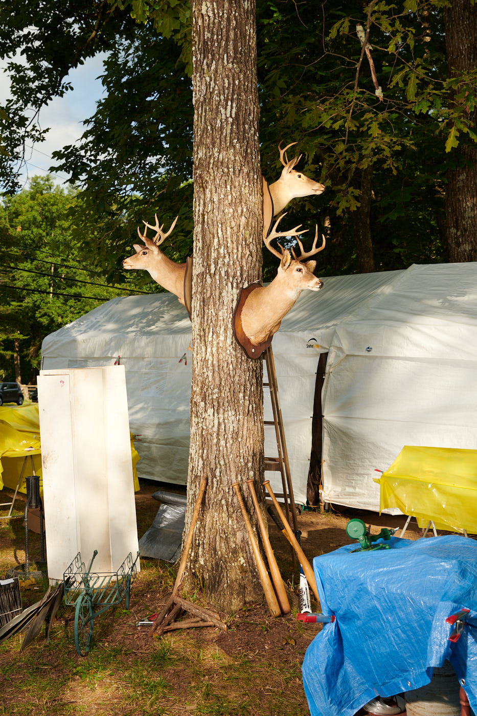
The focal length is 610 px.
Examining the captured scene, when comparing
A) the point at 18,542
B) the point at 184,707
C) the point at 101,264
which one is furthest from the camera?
the point at 101,264

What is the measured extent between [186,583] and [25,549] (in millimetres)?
2290

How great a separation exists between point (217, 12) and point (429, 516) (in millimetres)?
4210

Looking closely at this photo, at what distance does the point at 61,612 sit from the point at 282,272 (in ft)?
9.87

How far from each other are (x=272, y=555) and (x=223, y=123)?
10.5 ft

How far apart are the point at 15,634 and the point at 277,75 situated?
295 inches

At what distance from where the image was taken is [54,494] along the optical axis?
5.05 m

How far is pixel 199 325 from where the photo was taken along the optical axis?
4.58m

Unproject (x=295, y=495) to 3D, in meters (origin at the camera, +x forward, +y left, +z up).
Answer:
(7.95, -0.75, -1.81)

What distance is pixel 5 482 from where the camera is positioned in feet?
24.8

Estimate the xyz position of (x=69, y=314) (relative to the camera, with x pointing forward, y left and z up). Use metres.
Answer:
(36.34, 10.10, 2.59)

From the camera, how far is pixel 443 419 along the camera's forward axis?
699 cm

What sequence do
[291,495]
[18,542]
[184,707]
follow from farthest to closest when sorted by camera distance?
[18,542]
[291,495]
[184,707]

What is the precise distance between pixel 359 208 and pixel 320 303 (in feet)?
9.03

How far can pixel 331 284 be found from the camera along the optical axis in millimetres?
9484

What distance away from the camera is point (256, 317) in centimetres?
443

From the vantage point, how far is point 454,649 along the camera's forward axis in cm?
240

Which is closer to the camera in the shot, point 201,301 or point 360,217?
point 201,301

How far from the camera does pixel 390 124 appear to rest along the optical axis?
8.06 metres

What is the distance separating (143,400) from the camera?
989 cm

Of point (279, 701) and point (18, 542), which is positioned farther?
point (18, 542)

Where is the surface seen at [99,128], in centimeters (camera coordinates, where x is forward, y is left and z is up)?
(1105, 252, 418)

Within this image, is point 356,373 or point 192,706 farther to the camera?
point 356,373
